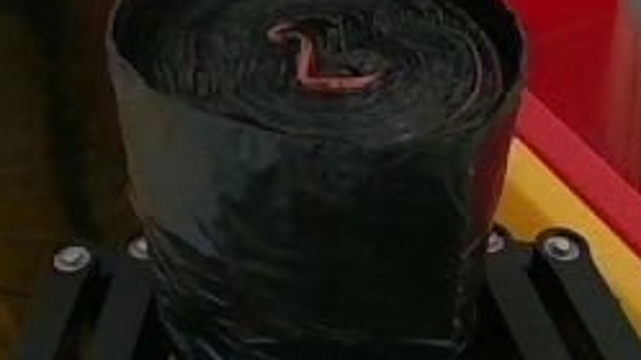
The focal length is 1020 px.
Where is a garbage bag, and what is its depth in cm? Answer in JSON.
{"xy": [317, 88], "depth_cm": 12.0}
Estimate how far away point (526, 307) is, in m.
0.141
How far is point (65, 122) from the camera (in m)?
0.184
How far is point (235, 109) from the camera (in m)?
0.117
